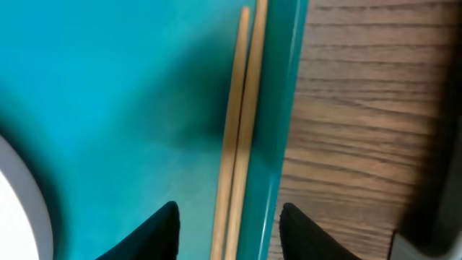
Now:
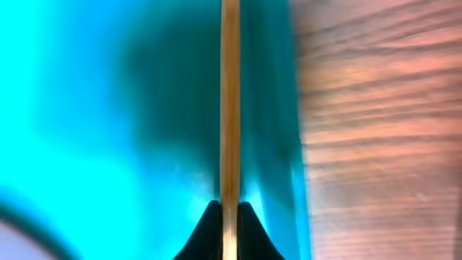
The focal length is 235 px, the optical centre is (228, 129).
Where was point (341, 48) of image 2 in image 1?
[330, 95]
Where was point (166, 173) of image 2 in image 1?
[176, 152]
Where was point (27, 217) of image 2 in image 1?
[41, 157]
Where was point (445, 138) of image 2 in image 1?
[387, 181]
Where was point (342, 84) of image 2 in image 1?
[326, 120]
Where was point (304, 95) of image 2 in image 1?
[298, 121]
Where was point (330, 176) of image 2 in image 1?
[301, 189]
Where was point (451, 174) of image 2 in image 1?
[387, 211]
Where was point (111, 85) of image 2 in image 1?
[161, 71]
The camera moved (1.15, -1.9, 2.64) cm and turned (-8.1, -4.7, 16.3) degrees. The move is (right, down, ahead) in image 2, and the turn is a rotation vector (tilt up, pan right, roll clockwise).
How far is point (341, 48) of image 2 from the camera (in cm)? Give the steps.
Same point in image 1: (330, 95)
Lens distortion: small
With the camera's turn undone = (330, 95) rotated by (8.1, 4.7, -16.3) degrees = (338, 26)
Parallax in y = 26 - 48 = -22 px
Pixels from centre = 26 - 129 = -103 px
Depth = (focal length * move down - pixels from centre * move ahead) / parallax = (235 * (-1.9) - (-103) * 2.64) / (-22) = (-446.5 - (-271.92)) / (-22) = -174.58 / (-22) = 7.9 cm
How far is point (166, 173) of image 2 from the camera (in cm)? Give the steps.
Same point in image 1: (176, 152)
Lens distortion: small
With the camera's turn undone = (176, 152) rotated by (8.1, 4.7, -16.3) degrees = (200, 130)
Parallax in y = 130 - 173 = -43 px
Pixels from centre = 130 - 129 = 1 px
Depth = (focal length * move down - pixels from centre * move ahead) / parallax = (235 * (-1.9) - 1 * 2.64) / (-43) = (-446.5 - 2.64) / (-43) = -449.14 / (-43) = 10.4 cm
